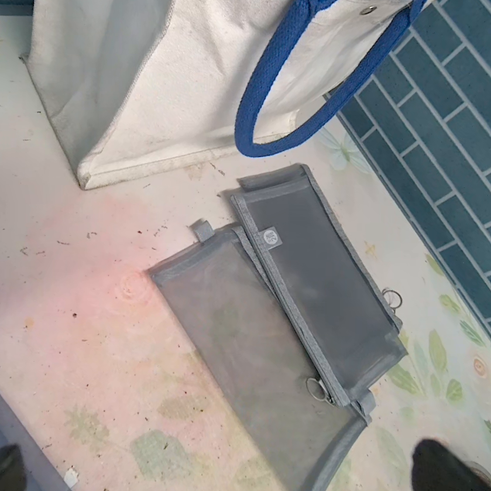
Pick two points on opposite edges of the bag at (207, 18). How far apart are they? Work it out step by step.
Real size ≈ 33.1 cm
Edge pixels: (33, 18), (412, 18)
Apparent size = 412 − 33 = 379 px
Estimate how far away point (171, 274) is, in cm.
35.6
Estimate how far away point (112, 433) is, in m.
0.289
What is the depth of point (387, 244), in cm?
55.1
